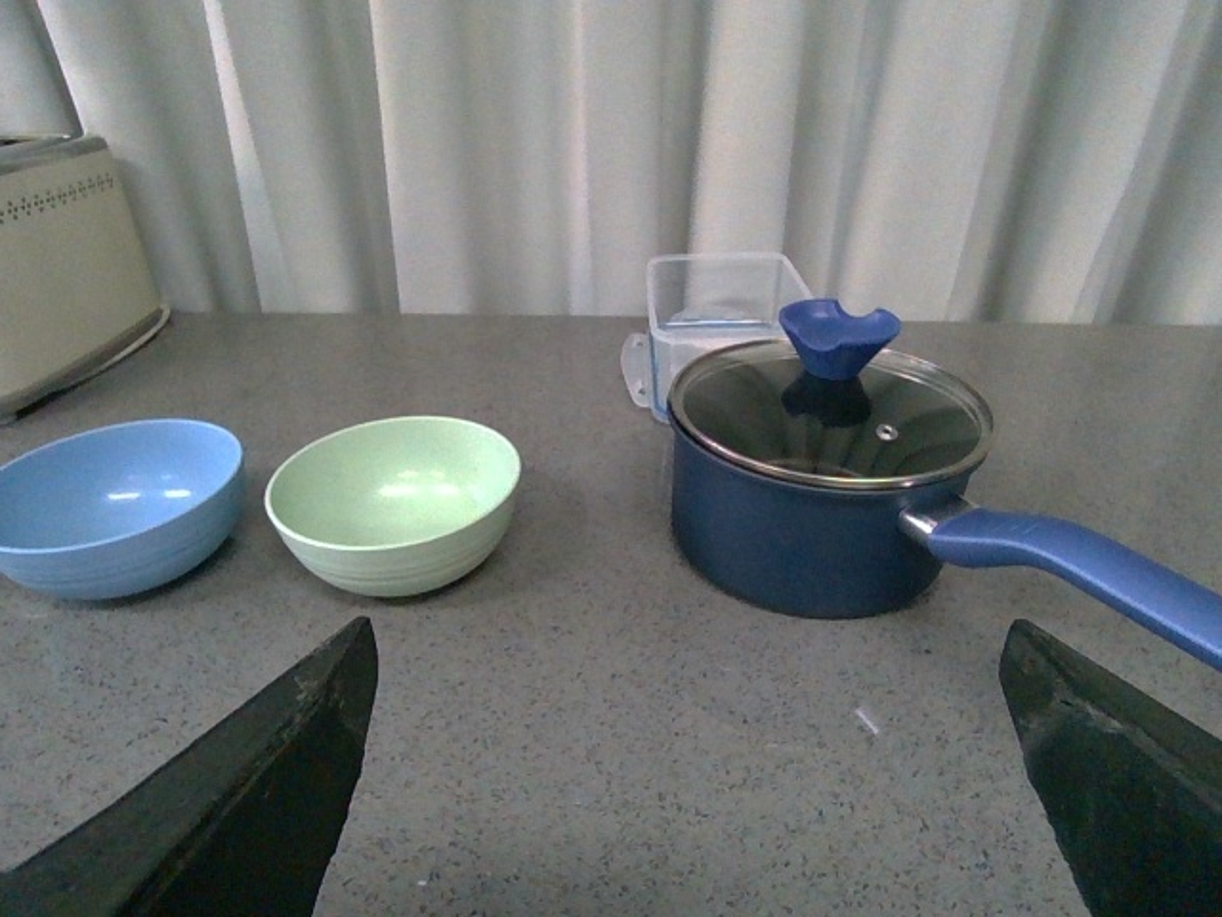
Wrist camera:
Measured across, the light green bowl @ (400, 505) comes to 127 millimeters.
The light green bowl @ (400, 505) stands 56 millimeters high.
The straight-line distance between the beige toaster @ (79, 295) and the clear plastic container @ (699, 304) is 553 millimeters.
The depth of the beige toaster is 644 millimeters.
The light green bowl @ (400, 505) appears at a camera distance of 465 millimeters.
